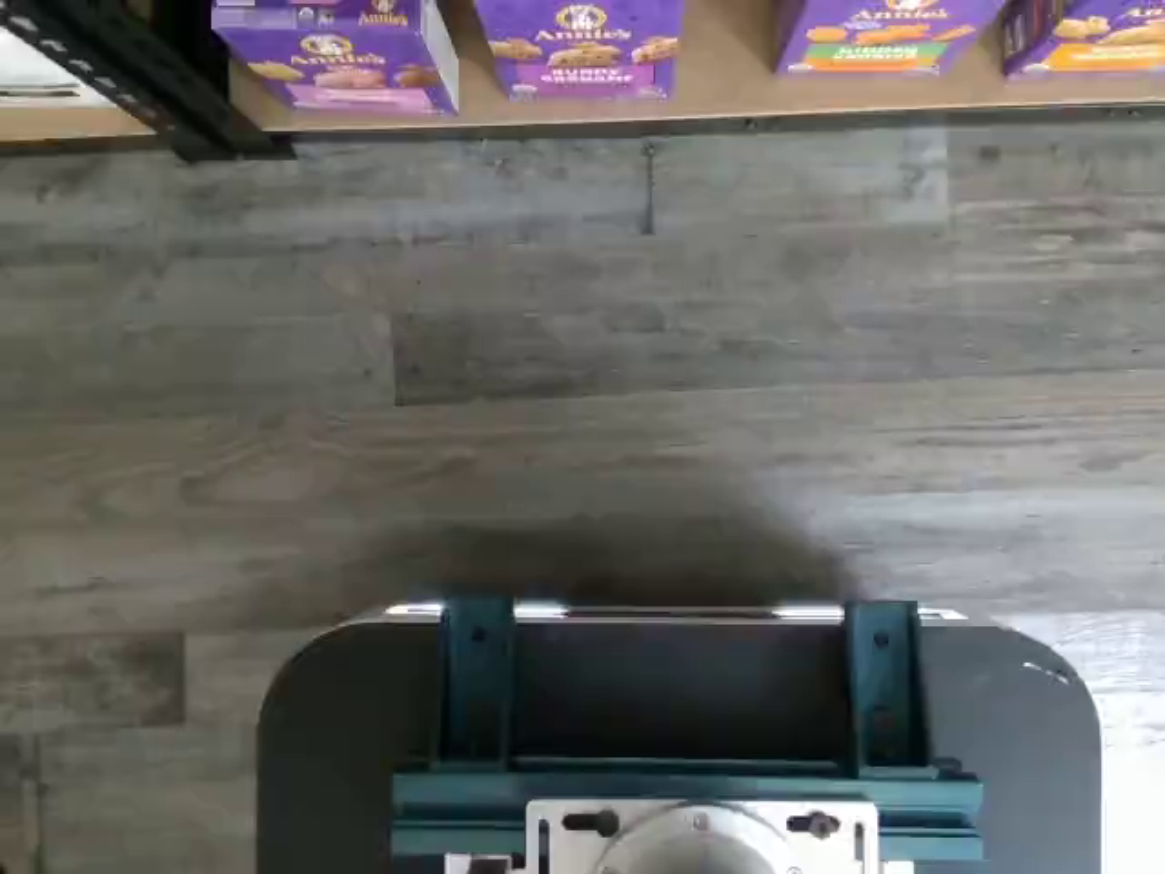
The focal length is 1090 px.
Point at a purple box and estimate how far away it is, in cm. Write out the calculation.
Location: (354, 55)
Edges: (239, 57), (455, 57)
Size in pixels = 455 − 239 = 216 px
Actual size ≈ 16.5 cm
Distance from the camera = focal length × actual size / size in pixels = 1090 × 16.5 / 216 = 83.3 cm
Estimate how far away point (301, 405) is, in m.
0.994
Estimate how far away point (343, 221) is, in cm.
99.5
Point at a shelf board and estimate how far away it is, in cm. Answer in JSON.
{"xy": [730, 81], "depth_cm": 91.8}
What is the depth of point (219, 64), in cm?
88.1
